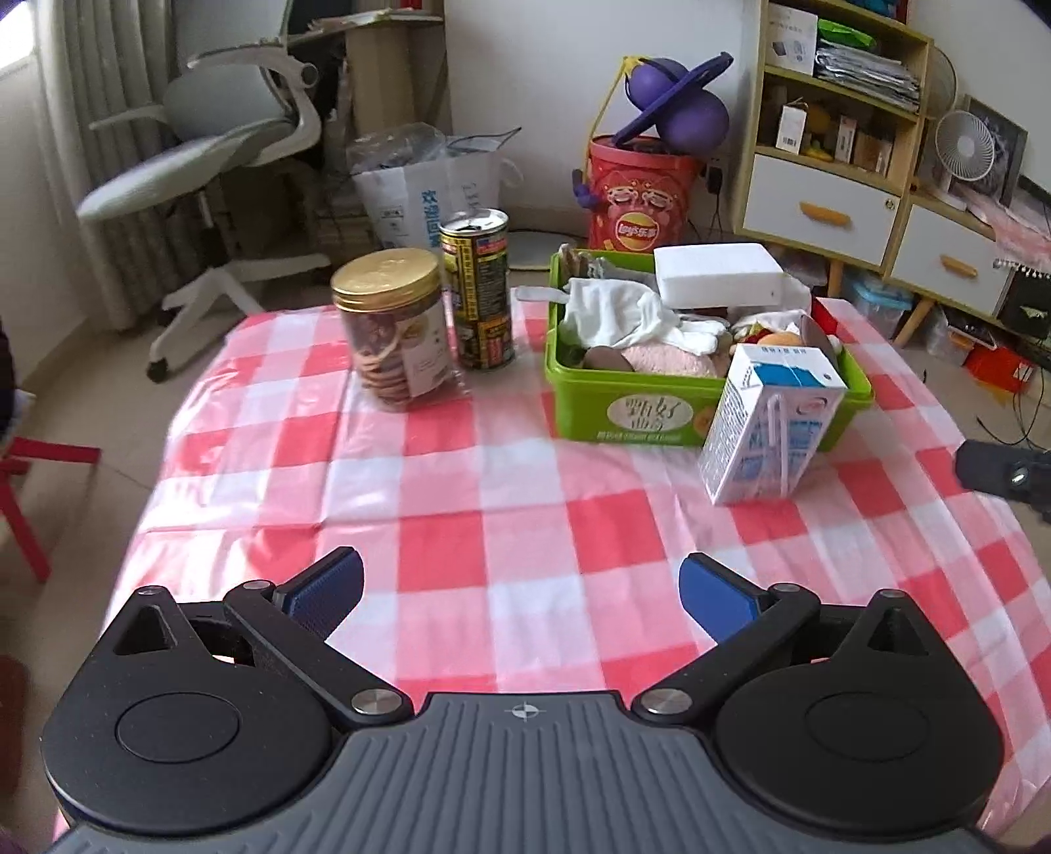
Operator: Does the width of the dark can seen at [472, 238] exceed 6.6 cm? True or false?
Robot: false
Operator: How far is the dark can seen at [472, 238] from where the picture was taken (centimetres)? Digits only.
Robot: 33.9
Operator: Between the green bin seen at [596, 404] and the dark can seen at [472, 238], how far is it (centimetres)? Digits only.
Robot: 15.2
